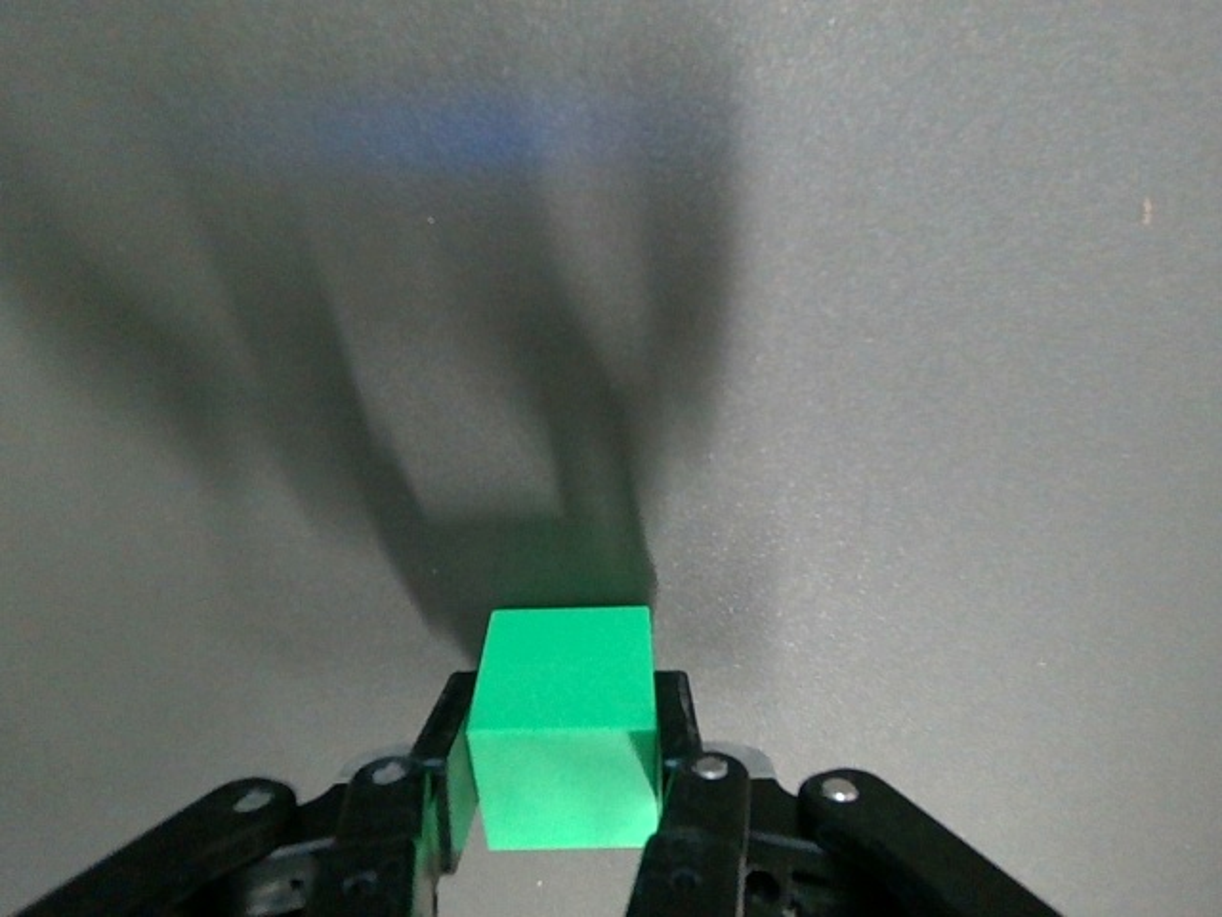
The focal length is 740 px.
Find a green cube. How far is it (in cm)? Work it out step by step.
Location: (562, 726)
Edge pixels: (559, 610), (566, 847)
Size in pixels = sqrt((566 - 559)**2 + (847 - 610)**2) = 237 px
True size ~ 4.6 cm
Distance = focal length * true size / size in pixels = 740 * 4.6 / 237 = 14.4 cm
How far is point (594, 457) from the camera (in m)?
0.14
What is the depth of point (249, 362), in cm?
13.3
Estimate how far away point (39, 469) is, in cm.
14.0
